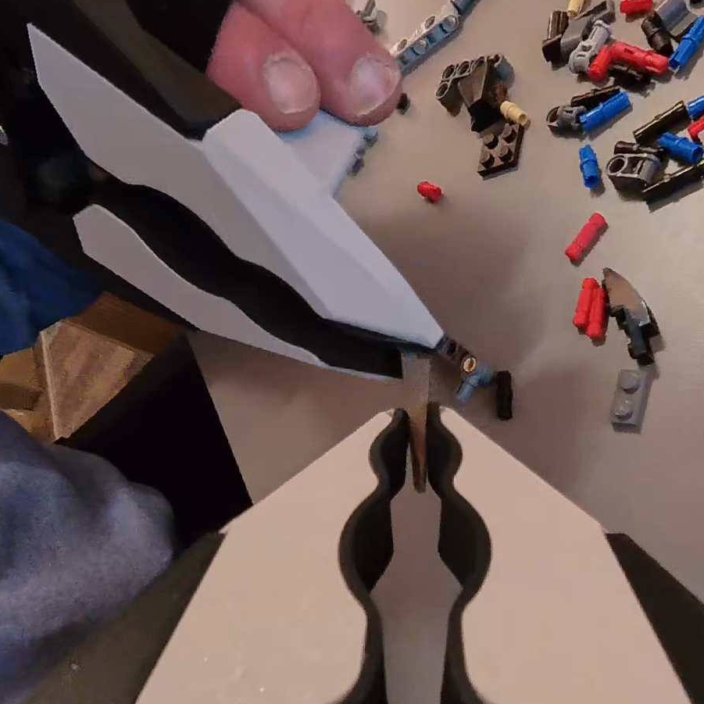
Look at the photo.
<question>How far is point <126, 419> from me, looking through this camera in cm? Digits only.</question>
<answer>59.5</answer>
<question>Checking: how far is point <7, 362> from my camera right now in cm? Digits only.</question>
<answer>303.2</answer>
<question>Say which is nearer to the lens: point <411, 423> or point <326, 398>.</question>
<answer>point <411, 423></answer>
